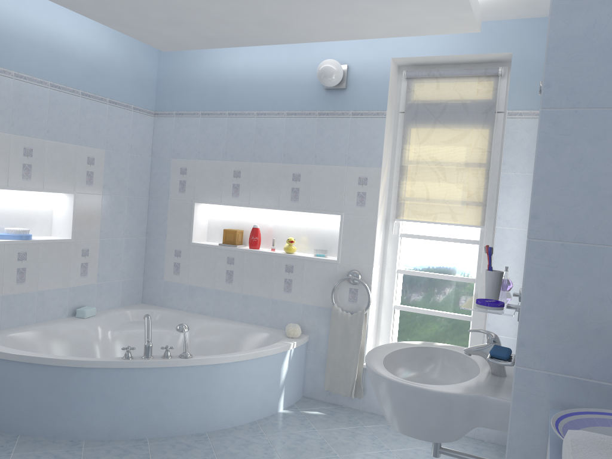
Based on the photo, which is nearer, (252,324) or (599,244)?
(599,244)

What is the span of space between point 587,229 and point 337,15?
1.98 metres

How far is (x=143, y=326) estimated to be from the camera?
402cm

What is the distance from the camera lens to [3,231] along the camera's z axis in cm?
347

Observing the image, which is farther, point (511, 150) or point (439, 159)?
point (439, 159)

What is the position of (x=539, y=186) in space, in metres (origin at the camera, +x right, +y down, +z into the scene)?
(0.60, -0.11, 1.35)

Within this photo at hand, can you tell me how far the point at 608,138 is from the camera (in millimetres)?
1288

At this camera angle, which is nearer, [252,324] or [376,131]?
[376,131]

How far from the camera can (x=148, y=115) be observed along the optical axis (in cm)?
432

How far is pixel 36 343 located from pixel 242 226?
1.67 meters

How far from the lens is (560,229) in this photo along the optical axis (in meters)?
1.33

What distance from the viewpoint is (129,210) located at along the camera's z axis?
13.9 feet

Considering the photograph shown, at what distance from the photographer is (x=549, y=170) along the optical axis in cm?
134

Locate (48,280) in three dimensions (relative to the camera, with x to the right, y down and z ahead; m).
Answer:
(-1.74, 0.34, 3.59)

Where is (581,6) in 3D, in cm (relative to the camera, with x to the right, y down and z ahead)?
(68, -55, 131)

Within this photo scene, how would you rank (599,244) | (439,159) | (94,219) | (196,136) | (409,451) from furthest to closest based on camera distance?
(196,136)
(94,219)
(439,159)
(409,451)
(599,244)

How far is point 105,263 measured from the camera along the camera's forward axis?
4.04m

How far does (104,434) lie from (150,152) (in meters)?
2.30

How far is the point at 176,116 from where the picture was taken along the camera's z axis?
14.1 ft

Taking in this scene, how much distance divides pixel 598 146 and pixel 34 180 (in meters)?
3.26

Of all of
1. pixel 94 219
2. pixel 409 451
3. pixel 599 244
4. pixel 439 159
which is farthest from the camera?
pixel 94 219

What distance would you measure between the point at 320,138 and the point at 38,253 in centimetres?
205

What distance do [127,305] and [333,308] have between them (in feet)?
5.78
